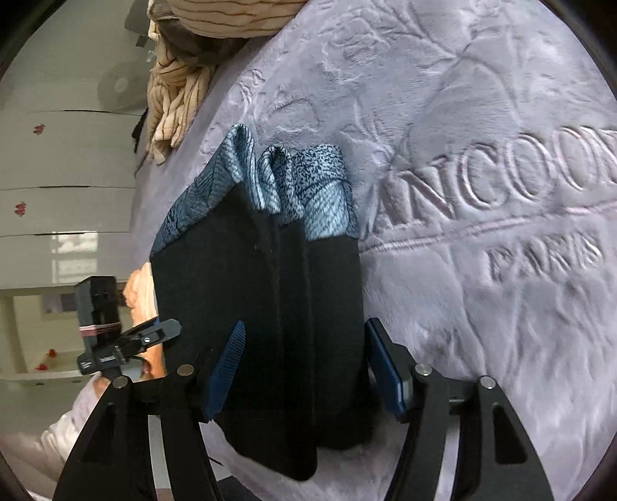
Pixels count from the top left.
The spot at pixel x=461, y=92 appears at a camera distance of 0.065 m.
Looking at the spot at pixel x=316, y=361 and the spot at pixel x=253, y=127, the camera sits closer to the spot at pixel x=316, y=361.
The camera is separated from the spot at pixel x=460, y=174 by 0.077 m.
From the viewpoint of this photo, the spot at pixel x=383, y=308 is 0.108 m away.
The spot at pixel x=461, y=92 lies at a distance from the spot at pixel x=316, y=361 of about 0.135 m.
